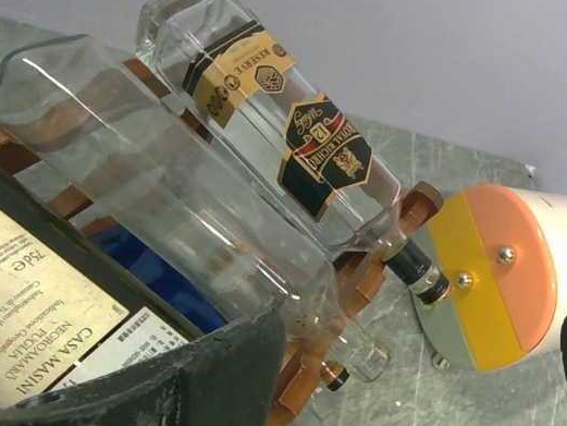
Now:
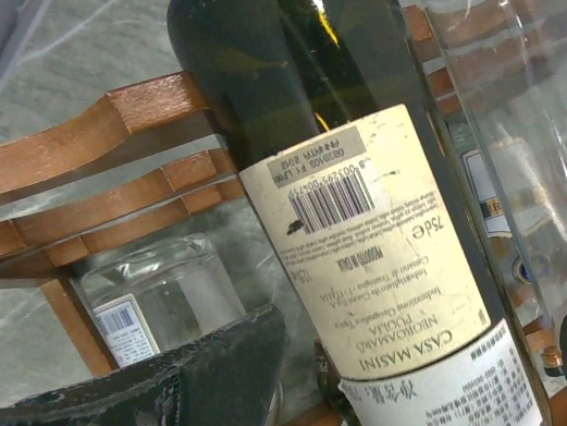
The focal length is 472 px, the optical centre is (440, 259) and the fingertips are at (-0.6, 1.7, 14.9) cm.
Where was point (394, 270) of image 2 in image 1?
[8, 300]
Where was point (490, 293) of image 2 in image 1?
[119, 290]
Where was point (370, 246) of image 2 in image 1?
out of view
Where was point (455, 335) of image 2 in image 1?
[94, 329]
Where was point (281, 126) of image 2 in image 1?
out of view
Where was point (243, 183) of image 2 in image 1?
out of view
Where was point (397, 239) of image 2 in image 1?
out of view
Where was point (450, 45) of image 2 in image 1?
[41, 144]
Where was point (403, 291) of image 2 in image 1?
[25, 313]
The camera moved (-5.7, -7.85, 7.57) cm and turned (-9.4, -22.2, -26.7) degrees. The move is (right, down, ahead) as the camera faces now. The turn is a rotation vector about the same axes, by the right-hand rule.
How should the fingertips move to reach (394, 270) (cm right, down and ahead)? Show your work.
Same point in image 1: (8, 300)
Lens distortion: small
Corrected for the turn = (8, 300) rotated by (9.4, 22.2, 26.7) degrees = (291, 100)
Shift in y = 100 − 270 = -170 px
Pixels from centre = 100 − 259 = -159 px
Depth = (focal length × move down − pixels from centre × move ahead) ÷ shift = (472 × (-7.85) − (-159) × 7.57) ÷ (-170) = (-3705.2 − (-1203.63)) ÷ (-170) = -2501.57 ÷ (-170) = 14.7 cm
Right of the camera = (x − centre x) × depth ÷ focal length = (394 − 440) × 14.7 ÷ 472 = -1.4 cm
Down from the camera = (y − centre y) × depth ÷ focal length = (270 − 259) × 14.7 ÷ 472 = 0.3 cm
Offset = (right, down, depth) − fingertips = (-1.4, 0.3, 14.7) − (-0.6, 1.7, 14.9) = (-0.8, -1.4, -0.2) cm
Between the fingers? maybe
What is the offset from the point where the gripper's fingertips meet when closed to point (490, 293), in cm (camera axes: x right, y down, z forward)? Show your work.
Same point in image 1: (119, 290)
Lens distortion: small
Corrected for the turn = (119, 290) rotated by (9.4, 22.2, 26.7) degrees = (364, 126)
Shift in y = 126 − 293 = -167 px
Pixels from centre = 126 − 259 = -133 px
Depth = (focal length × move down − pixels from centre × move ahead) ÷ shift = (472 × (-7.85) − (-133) × 7.57) ÷ (-167) = (-3705.2 − (-1006.81)) ÷ (-167) = -2698.39 ÷ (-167) = 16.2 cm
Right of the camera = (x − centre x) × depth ÷ focal length = (490 − 440) × 16.2 ÷ 472 = 1.7 cm
Down from the camera = (y − centre y) × depth ÷ focal length = (293 − 259) × 16.2 ÷ 472 = 1.2 cm
Offset = (right, down, depth) − fingertips = (1.7, 1.2, 16.2) − (-0.6, 1.7, 14.9) = (2.3, -0.5, 1.3) cm
Between the fingers? maybe
